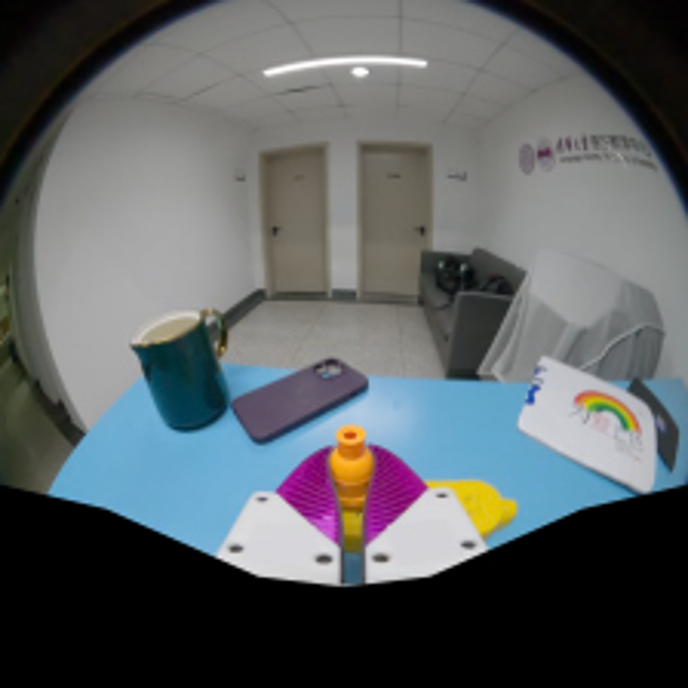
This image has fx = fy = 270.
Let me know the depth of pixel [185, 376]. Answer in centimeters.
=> approx. 23.9 centimeters
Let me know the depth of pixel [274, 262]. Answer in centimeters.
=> approx. 354.2 centimeters
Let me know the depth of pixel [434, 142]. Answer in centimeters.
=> approx. 247.2 centimeters
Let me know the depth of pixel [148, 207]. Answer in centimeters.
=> approx. 143.0 centimeters
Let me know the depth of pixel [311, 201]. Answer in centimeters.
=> approx. 313.1 centimeters
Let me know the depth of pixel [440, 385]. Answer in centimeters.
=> approx. 34.5 centimeters
